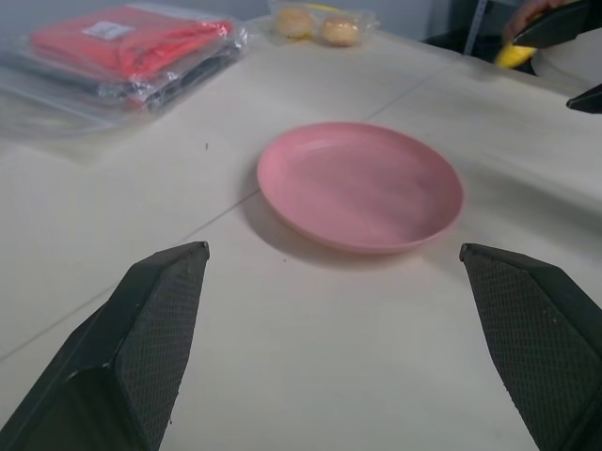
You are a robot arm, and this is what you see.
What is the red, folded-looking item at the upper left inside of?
It is inside a clear plastic bag.

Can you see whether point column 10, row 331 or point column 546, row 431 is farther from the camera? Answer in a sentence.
My answer is point column 10, row 331.

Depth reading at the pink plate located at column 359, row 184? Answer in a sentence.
That's 369 mm.

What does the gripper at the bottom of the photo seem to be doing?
It seems to be open and reaching toward a pink plate, perhaps to pick it up or to place something on it.

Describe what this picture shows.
Two dark gripper fingers frame a pink plate on a whitish surface, with plastic-bagged items behind it and parts of another dark gripper near a yellow object at the upper right.

